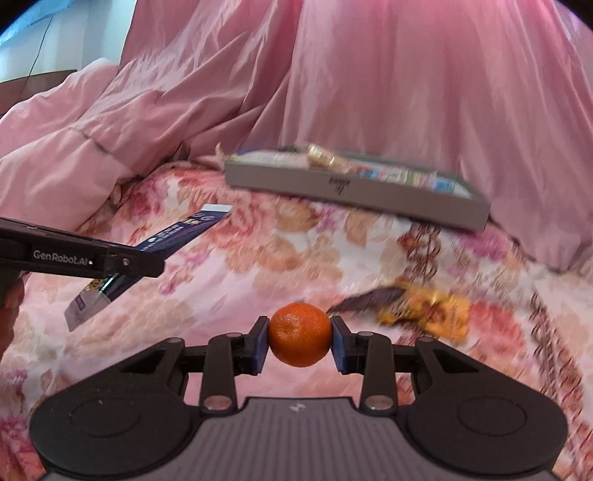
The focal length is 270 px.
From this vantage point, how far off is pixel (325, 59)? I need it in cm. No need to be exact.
42 cm
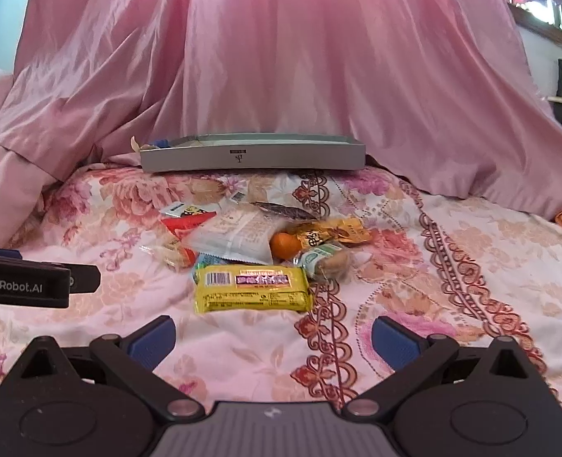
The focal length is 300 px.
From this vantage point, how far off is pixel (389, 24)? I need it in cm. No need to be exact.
54 cm
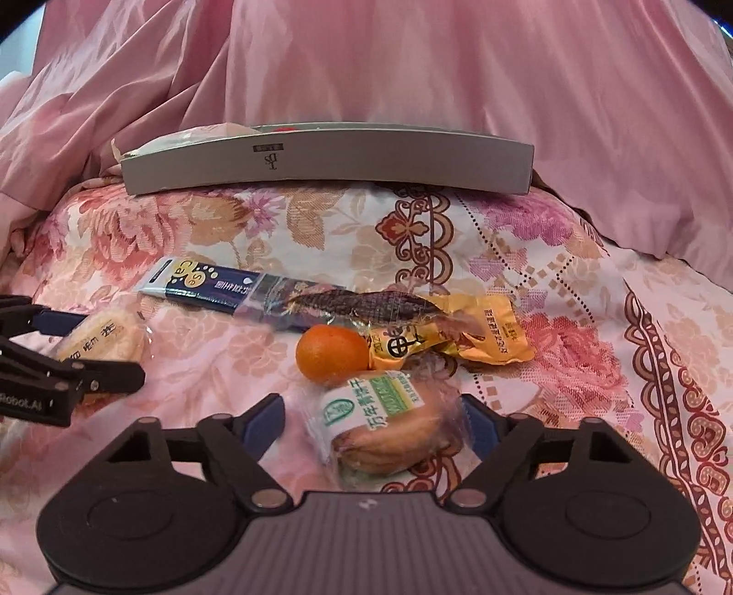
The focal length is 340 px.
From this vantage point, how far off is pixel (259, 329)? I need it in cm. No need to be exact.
20 cm
